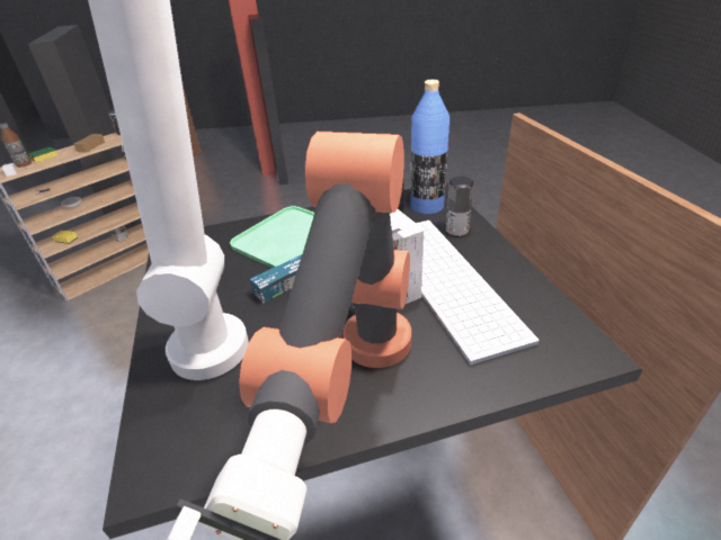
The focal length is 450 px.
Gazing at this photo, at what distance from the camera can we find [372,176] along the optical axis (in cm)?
49.0

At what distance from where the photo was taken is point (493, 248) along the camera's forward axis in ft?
3.340

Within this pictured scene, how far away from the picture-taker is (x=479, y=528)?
1.326 m

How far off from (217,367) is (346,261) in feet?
1.227

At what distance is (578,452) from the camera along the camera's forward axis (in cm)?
127.9

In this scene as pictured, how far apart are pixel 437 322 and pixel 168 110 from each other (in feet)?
1.825

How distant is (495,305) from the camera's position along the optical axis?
2.751 feet

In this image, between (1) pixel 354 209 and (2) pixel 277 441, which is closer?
(2) pixel 277 441

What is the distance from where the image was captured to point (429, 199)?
1133mm

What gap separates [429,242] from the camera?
1.019m

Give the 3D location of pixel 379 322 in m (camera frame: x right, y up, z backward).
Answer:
(0.030, -0.084, -0.722)

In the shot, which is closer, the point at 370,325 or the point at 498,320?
the point at 370,325

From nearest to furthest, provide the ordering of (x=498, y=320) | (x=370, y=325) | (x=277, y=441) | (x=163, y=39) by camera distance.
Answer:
(x=277, y=441), (x=163, y=39), (x=370, y=325), (x=498, y=320)

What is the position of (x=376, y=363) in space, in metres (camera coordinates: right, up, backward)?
(0.027, -0.155, -0.744)

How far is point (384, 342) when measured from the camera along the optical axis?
752mm

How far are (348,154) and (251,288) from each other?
526 millimetres

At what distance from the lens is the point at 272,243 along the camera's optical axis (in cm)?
107.6

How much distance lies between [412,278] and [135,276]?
6.760ft

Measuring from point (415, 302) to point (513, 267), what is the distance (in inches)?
9.41

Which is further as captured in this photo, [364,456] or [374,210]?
[364,456]

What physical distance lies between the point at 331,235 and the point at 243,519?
0.909 feet

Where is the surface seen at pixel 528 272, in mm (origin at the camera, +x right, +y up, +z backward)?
(350, -6, -939)

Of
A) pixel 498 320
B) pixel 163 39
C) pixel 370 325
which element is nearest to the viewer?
pixel 163 39
